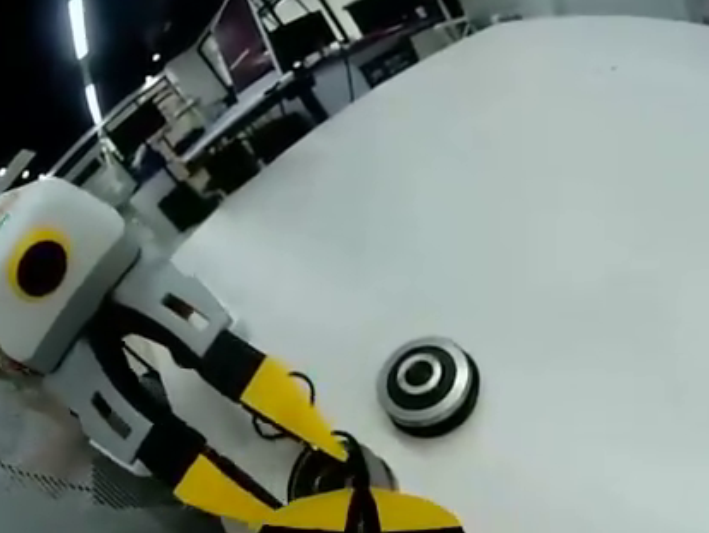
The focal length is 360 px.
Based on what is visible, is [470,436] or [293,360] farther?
[293,360]

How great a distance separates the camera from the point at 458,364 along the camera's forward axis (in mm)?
140

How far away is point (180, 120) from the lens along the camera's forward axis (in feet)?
12.390

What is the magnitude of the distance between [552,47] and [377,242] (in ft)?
1.780

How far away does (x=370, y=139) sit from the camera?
17.75 inches

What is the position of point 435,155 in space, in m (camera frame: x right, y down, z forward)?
(0.077, -0.109, 0.333)

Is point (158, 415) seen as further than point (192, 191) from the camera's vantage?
No

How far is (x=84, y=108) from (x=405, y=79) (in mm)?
5223

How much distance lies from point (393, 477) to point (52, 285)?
16.0 centimetres

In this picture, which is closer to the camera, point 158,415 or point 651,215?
point 158,415

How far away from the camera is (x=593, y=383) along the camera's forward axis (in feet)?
0.396

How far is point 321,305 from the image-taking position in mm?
245

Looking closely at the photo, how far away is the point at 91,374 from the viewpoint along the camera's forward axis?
119 millimetres

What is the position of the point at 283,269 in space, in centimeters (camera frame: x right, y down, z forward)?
(-6.1, 0.2, 30.9)

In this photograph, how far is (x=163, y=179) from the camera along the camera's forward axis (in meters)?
3.176

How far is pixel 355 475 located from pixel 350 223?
220 mm

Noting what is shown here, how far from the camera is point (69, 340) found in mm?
120

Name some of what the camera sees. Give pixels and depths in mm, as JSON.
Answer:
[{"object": "wheel", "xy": [333, 472], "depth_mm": 128}]
